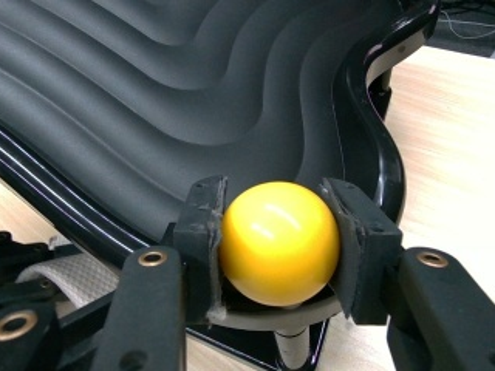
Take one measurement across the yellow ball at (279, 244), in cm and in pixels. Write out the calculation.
Real size ≈ 3.1 cm
Edge pixels: (279, 183), (279, 305)
Size in the image = 305 − 183 = 122 px
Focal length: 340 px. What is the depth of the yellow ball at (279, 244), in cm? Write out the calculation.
Depth = focal length × real size / size in the image = 340 × 3.1 / 122 = 8.6 cm
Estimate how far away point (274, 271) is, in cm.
7.9
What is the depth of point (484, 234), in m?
0.222
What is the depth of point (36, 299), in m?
0.167
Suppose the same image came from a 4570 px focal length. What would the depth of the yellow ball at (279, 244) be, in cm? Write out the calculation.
Depth = focal length × real size / size in the image = 4570 × 3.1 / 122 = 116.1 cm
